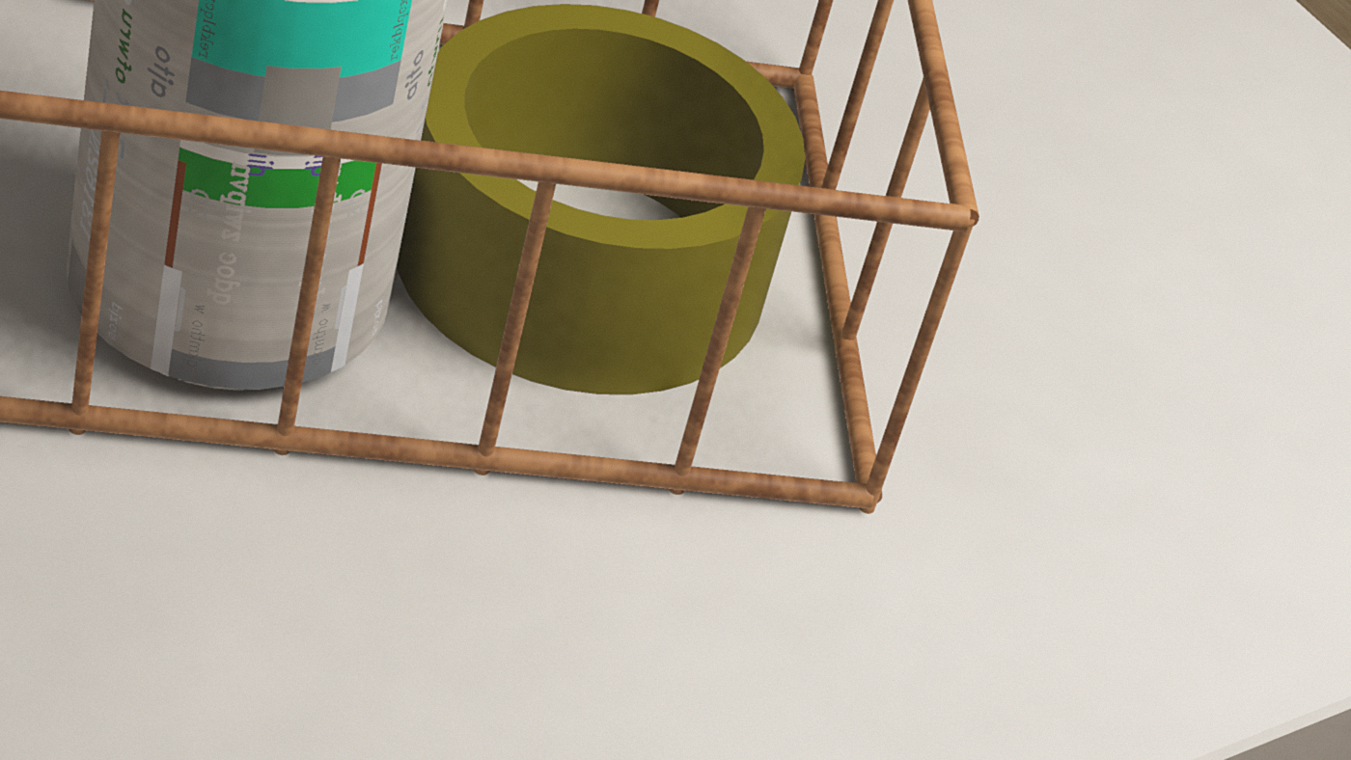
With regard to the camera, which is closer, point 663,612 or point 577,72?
point 663,612

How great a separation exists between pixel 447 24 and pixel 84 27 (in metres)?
0.10

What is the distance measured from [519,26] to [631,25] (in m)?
0.03

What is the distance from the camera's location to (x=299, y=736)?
0.69 m

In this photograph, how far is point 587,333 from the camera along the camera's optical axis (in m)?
0.78

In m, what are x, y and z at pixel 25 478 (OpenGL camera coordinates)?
(-0.148, -0.023, -0.730)

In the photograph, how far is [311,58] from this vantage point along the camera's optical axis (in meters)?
0.69

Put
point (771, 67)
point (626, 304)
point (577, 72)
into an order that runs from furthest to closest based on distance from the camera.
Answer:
1. point (771, 67)
2. point (577, 72)
3. point (626, 304)

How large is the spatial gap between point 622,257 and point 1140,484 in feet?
0.49

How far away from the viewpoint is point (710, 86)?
32.39 inches

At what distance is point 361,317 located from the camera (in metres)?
0.77

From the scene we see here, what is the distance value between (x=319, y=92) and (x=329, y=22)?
0.02m

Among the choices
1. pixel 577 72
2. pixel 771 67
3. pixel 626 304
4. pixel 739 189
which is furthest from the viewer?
pixel 771 67

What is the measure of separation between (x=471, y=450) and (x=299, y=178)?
0.08 metres

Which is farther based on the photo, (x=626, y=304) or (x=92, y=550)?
(x=626, y=304)

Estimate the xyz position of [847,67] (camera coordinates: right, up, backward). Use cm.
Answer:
(4.9, 9.0, -91.7)

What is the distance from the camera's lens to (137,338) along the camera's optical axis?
75.3cm

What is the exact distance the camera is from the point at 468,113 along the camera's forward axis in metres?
0.81

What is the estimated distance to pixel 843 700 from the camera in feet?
2.40

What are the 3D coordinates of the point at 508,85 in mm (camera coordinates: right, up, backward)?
(-43, 76, -822)

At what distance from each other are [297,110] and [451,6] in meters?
0.20

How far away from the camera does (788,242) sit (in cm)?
85.2

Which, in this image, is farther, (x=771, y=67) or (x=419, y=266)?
(x=771, y=67)
